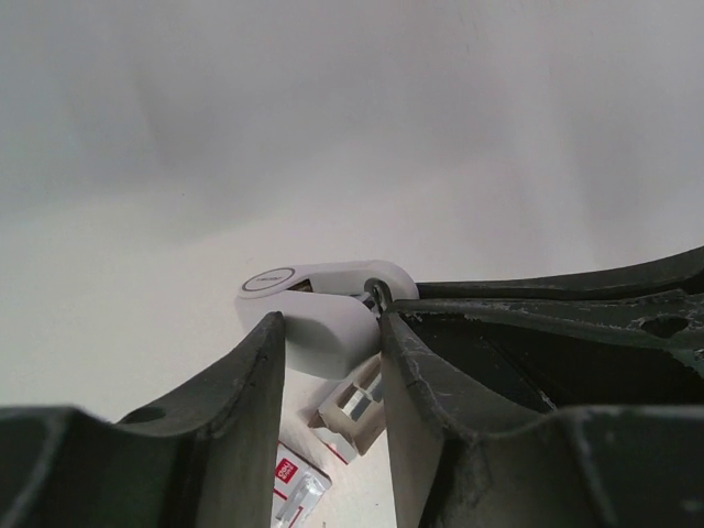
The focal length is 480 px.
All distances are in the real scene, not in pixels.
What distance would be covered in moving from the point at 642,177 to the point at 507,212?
0.489 ft

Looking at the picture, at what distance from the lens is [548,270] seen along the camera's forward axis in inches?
13.59

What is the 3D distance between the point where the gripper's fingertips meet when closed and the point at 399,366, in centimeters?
5.1

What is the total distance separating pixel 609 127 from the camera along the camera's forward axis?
372 millimetres

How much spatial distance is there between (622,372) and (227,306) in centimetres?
18.1

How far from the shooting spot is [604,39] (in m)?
0.369

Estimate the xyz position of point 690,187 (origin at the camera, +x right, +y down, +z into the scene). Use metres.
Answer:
(0.295, -0.067, 0.419)

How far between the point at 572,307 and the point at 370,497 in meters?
0.204

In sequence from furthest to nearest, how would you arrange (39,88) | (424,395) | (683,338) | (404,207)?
(404,207)
(39,88)
(683,338)
(424,395)

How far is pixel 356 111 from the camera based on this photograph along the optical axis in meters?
0.277

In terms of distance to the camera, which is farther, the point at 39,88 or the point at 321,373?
the point at 39,88

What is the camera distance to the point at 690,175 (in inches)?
16.50

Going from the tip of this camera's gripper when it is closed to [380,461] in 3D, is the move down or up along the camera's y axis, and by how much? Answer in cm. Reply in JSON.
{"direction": "down", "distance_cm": 10.1}

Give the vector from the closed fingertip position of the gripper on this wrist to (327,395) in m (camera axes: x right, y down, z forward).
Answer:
(-0.008, 0.056, 0.121)

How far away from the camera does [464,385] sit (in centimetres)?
8.8

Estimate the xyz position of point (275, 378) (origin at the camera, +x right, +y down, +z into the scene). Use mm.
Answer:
(-18, 27, 110)

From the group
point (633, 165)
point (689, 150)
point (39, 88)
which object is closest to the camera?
point (39, 88)

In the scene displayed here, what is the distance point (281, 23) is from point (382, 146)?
0.287 ft

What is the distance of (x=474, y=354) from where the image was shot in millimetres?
147

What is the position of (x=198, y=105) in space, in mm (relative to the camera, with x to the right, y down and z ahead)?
(-78, -80, 238)

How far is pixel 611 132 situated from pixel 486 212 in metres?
0.142

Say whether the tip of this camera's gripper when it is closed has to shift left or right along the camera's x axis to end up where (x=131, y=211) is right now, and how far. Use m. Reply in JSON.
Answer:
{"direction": "left", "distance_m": 0.100}

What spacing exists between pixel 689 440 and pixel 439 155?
0.282 m

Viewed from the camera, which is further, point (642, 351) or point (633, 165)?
point (633, 165)

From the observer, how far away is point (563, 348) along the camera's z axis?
132mm

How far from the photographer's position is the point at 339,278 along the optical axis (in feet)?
0.540
